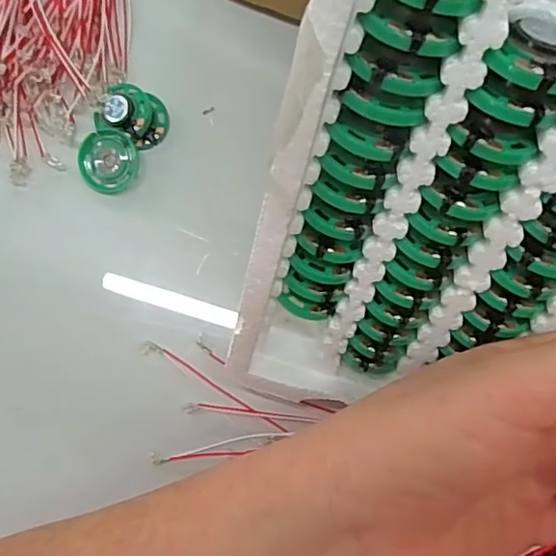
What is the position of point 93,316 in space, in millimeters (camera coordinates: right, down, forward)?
(-85, 18, 266)

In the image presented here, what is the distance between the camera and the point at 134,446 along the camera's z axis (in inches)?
10.02

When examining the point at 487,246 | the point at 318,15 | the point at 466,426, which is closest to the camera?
the point at 318,15

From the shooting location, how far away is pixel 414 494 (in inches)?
6.10

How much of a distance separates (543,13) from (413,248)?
75 mm

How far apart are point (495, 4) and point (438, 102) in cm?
2.7

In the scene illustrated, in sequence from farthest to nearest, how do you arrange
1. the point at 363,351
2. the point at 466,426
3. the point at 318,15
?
the point at 363,351, the point at 466,426, the point at 318,15

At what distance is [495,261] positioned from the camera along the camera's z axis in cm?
18.5

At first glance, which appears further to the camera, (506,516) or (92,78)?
(92,78)

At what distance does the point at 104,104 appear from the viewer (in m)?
0.266

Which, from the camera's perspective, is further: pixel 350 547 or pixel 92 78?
pixel 92 78

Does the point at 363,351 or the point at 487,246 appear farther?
the point at 363,351

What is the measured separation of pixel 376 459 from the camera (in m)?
0.159

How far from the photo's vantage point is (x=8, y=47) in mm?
267

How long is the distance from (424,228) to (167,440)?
148 millimetres

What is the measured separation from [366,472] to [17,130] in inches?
8.81

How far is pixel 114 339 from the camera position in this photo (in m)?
0.264

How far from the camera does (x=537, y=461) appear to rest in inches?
7.69

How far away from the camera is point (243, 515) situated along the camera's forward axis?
0.549 feet

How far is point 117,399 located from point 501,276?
0.172 metres

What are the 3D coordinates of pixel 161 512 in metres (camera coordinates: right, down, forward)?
(-0.036, 0.073, 0.178)

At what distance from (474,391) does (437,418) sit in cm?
1.2

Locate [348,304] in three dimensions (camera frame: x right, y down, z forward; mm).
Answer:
(26, 10, 214)
